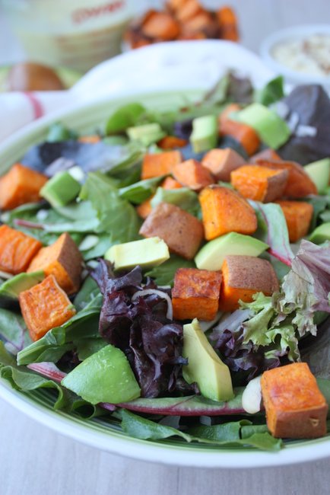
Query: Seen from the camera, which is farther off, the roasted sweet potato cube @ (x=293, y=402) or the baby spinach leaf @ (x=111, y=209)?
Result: baby spinach leaf
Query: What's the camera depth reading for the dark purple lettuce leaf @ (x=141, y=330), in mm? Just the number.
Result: 299
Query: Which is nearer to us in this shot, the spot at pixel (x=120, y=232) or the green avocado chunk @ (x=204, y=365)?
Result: green avocado chunk @ (x=204, y=365)
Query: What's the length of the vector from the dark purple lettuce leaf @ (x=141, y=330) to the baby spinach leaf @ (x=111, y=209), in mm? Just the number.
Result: 69
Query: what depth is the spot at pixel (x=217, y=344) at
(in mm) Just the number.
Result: 299
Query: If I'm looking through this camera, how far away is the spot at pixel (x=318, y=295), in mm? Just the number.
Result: 291
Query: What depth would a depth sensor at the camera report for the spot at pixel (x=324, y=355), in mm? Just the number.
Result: 299
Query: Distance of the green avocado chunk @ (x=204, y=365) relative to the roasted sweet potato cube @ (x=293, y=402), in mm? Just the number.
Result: 37
